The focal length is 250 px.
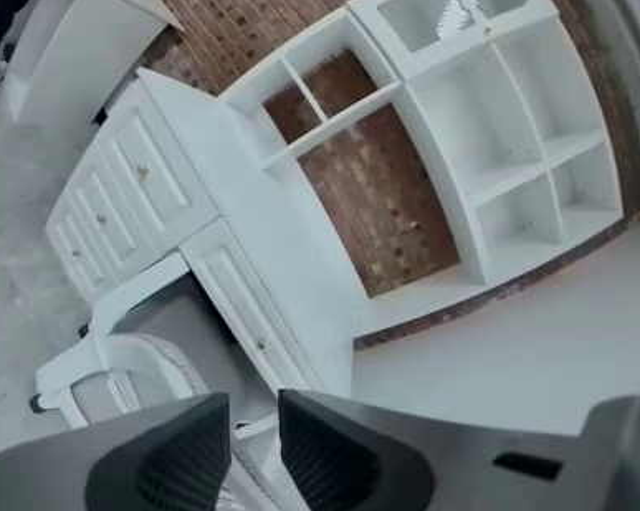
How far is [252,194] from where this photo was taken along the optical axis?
2.039 feet

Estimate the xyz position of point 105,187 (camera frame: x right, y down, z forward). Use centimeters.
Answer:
(-53.7, -18.7, 47.8)

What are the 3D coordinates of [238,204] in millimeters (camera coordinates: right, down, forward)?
(-176, -116, 530)

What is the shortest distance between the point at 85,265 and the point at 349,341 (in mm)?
950

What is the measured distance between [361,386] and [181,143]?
1155 millimetres

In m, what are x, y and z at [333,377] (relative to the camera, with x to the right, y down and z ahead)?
(0.046, 0.320, 0.631)

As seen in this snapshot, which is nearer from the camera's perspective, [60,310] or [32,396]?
[32,396]

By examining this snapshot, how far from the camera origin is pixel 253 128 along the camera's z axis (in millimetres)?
879

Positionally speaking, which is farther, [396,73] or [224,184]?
[396,73]

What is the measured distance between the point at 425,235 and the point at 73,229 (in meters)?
1.330

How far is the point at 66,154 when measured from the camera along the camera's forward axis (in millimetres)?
724

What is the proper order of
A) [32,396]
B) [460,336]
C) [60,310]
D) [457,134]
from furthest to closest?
[460,336], [457,134], [60,310], [32,396]

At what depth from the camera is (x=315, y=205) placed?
0.991m

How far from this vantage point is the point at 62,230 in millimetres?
547

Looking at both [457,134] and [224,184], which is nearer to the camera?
[224,184]

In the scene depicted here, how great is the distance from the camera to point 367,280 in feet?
3.892

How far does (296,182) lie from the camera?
948 mm

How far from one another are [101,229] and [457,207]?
1.087 m

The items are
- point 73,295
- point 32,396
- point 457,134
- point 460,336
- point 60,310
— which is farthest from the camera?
point 460,336

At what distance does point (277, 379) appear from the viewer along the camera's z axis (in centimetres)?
59.4

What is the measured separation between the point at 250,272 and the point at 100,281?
0.552 meters

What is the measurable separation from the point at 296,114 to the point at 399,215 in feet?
1.928

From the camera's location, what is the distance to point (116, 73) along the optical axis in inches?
30.22
